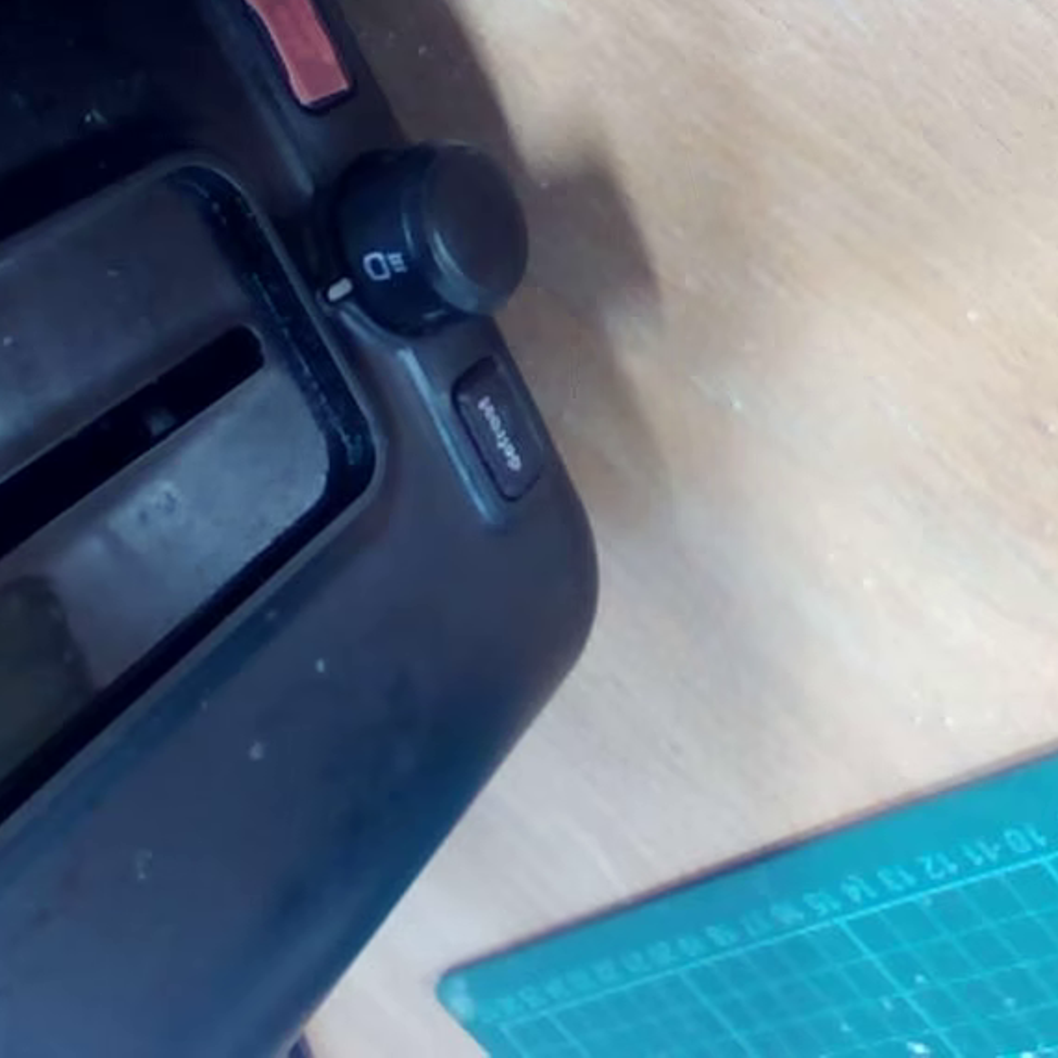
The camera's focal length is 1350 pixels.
From this vantage point, how far off is the red button? A rough figure will do.
26 centimeters.
Could you work out the distance between the dial and the red button? A rough figure will do.
5 centimeters.
What gripper opening do I need for the dial? A rough figure will do.
4 centimeters.
What's the camera depth reading for the dial? A rough figure will do.
25 centimeters.
